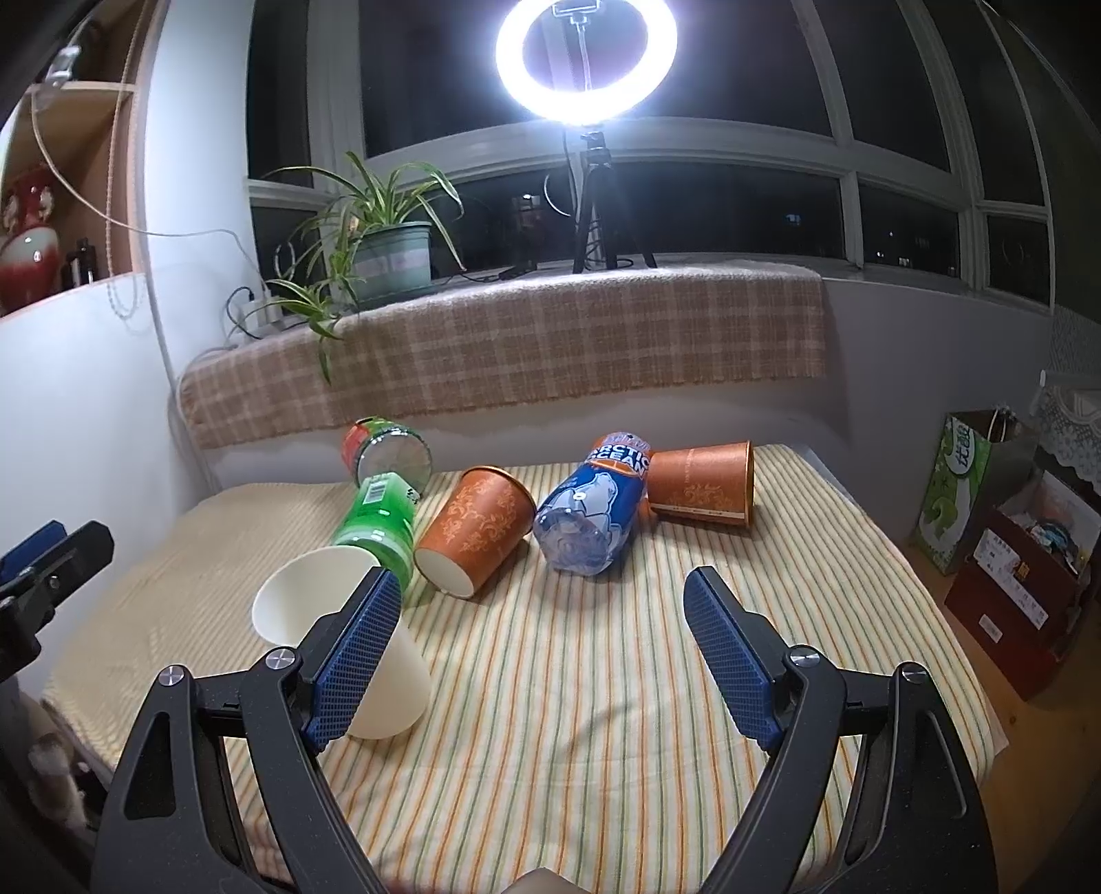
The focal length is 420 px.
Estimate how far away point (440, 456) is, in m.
0.520
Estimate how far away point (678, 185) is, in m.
0.994
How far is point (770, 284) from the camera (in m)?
0.398
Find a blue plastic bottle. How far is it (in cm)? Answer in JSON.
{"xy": [596, 506], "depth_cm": 28.3}
